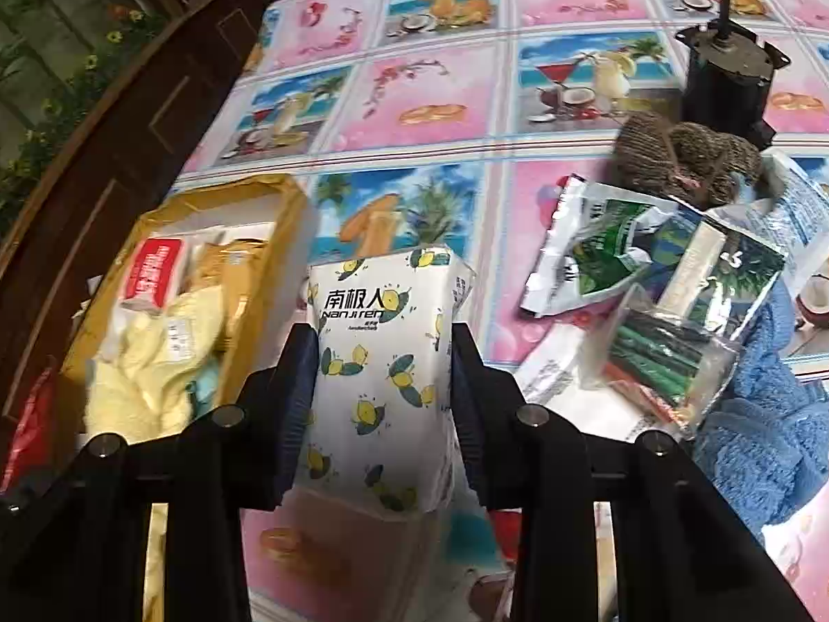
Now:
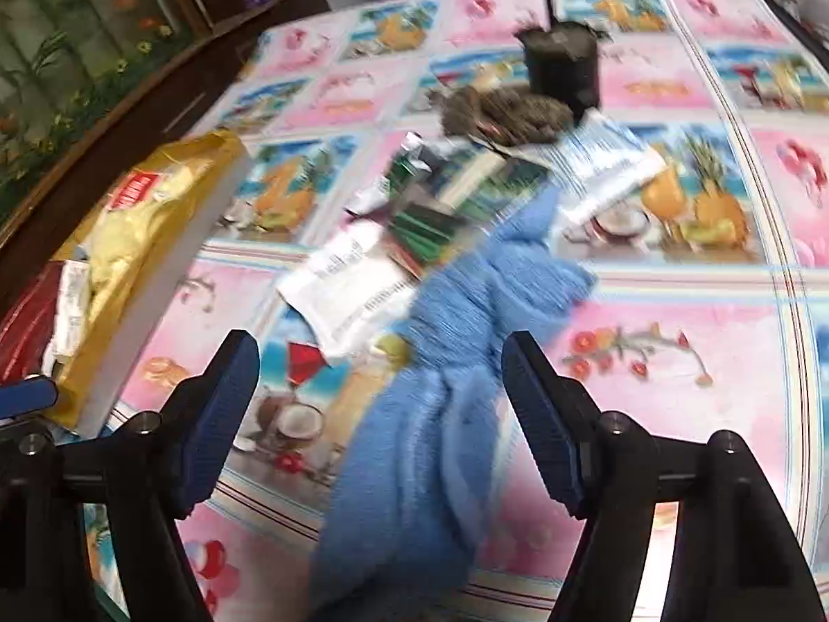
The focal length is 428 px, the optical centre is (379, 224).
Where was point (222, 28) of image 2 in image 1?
[198, 3]
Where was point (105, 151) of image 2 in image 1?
[88, 161]
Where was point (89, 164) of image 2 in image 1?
[73, 179]
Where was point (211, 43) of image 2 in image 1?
[188, 21]
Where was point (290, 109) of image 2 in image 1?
[338, 114]
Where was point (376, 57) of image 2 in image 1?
[435, 36]
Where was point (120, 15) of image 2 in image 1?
[85, 7]
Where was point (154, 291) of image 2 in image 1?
hidden
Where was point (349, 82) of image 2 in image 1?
[411, 72]
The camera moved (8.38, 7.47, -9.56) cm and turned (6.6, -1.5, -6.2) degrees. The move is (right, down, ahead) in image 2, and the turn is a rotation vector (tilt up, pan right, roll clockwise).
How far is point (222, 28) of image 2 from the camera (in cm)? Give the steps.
Same point in image 1: (198, 3)
Lens distortion: too large to triangulate
Depth by eye ≈ 135.3 cm
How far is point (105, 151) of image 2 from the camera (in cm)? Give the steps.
Same point in image 1: (88, 161)
Lens distortion: too large to triangulate
Depth by eye ≈ 99.9 cm
